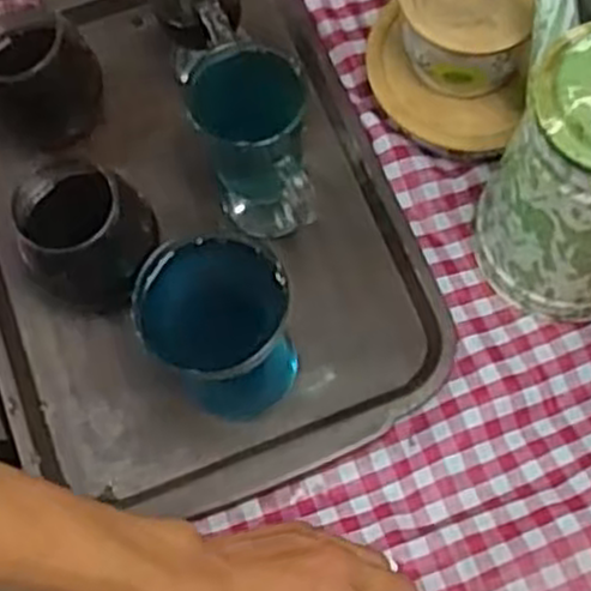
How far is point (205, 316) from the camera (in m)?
0.53
